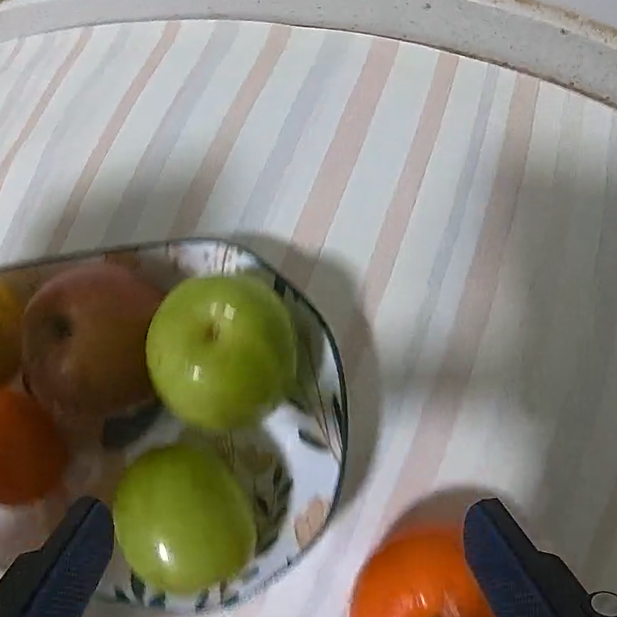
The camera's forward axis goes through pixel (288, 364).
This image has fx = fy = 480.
Locate the green apple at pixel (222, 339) in 3D relative to the camera. Output x, y, z in centimeters, where the axes are x forward, y right, z down. 15.3, -2.0, -1.0
